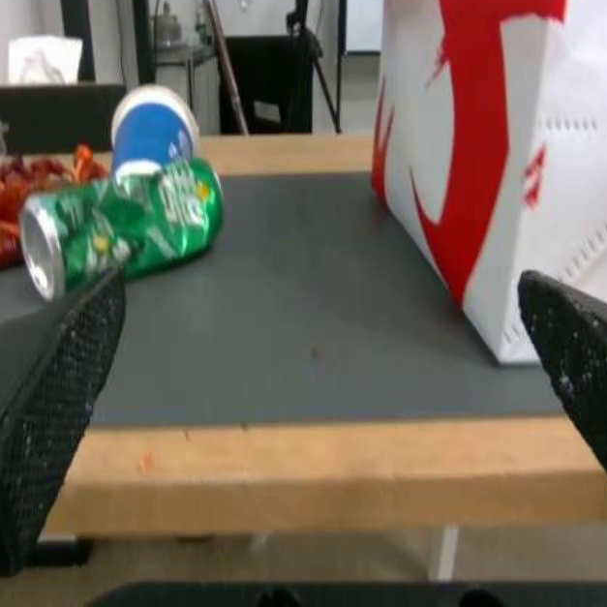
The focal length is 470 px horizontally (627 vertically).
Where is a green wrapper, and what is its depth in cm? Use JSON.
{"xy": [151, 223], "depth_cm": 34.7}
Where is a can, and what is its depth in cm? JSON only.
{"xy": [154, 129], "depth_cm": 45.5}
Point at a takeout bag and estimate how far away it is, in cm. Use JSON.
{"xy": [561, 114], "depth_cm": 20.9}
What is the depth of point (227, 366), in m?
0.256
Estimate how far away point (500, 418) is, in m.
0.212
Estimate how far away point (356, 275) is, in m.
0.344
